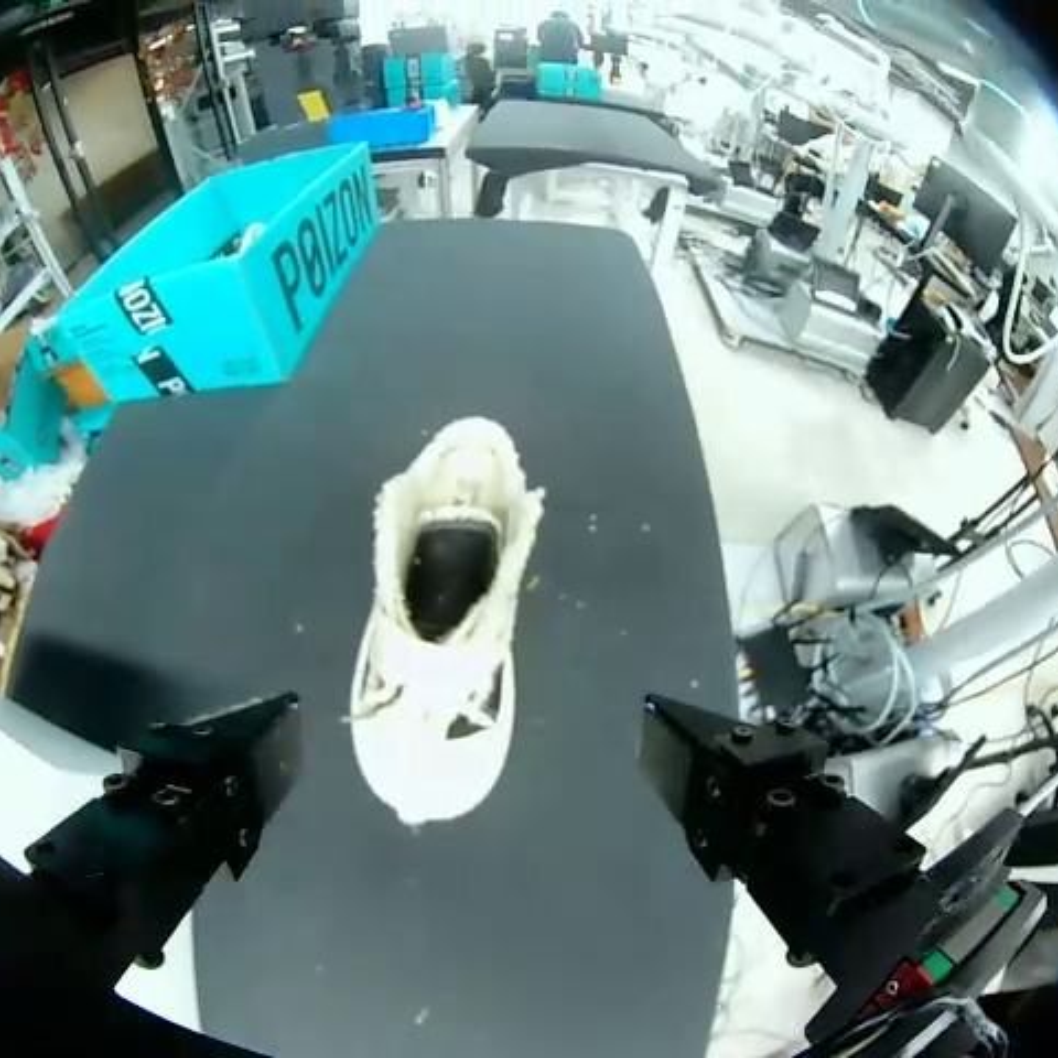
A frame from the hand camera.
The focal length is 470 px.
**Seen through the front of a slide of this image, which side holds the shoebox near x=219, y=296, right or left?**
left

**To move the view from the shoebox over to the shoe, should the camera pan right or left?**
right

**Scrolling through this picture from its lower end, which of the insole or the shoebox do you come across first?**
the insole

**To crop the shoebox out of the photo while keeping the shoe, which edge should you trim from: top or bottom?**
top

